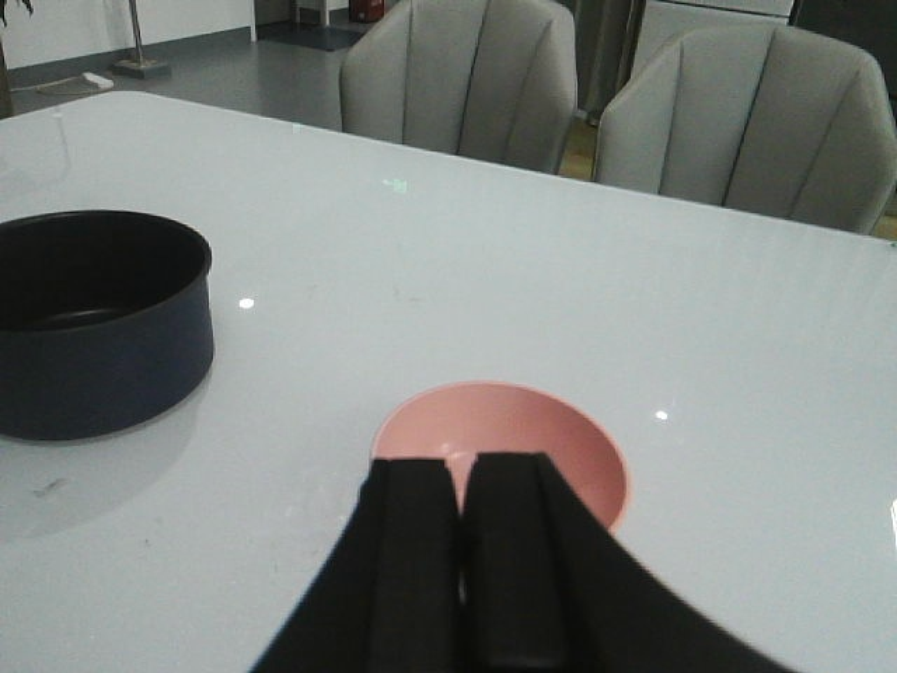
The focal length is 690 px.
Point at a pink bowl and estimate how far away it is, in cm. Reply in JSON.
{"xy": [456, 421], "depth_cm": 41.0}
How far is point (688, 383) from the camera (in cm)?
52.7
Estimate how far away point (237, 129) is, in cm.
96.9
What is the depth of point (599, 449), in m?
0.38
